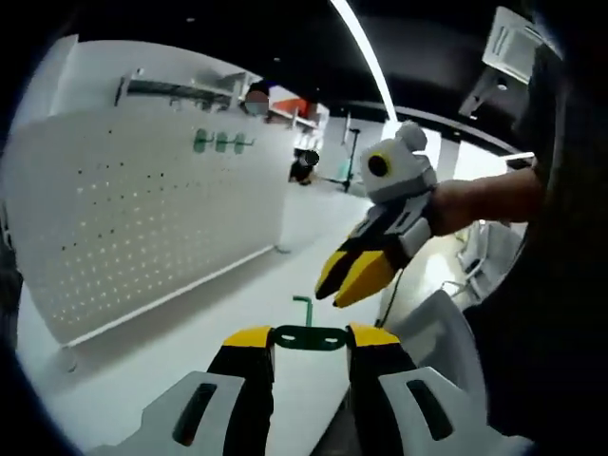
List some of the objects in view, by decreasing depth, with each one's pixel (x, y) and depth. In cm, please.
green plastic hook: [239, 140], 39.4 cm
green plastic hook: [221, 140], 35.3 cm
green plastic hook: [201, 139], 31.2 cm

